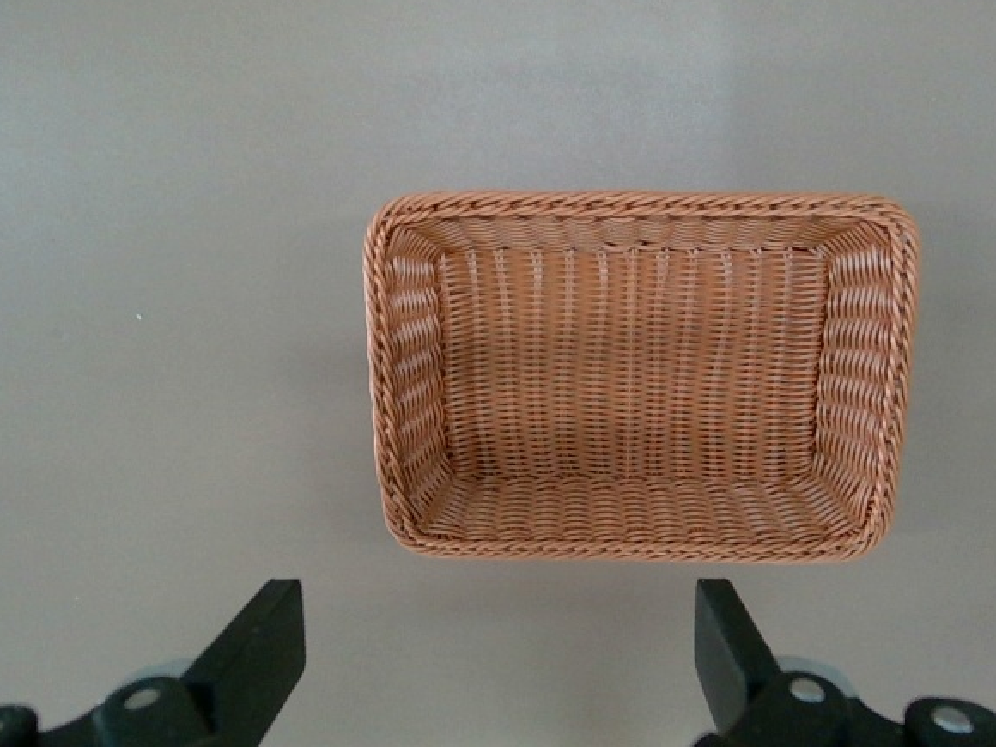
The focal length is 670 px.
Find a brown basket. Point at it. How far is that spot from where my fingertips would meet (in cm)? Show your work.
Where the fingertips would meet: at (501, 594), depth ≈ 16.4 cm
Brown basket: at (639, 380), depth ≈ 48.2 cm
Forward = object depth - fingertip depth = 48.2 - 16.4 = 31.8 cm
Right of the fingertips ≈ 8.0 cm
Down from the fingertips ≈ -3.5 cm
Straight-line distance = √(forward² + right² + down²) = √(31.8² + 8.0² + (-3.5)²) = 33.0 cm
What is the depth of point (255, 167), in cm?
46.8
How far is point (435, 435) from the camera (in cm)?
48.3
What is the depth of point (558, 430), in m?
0.491
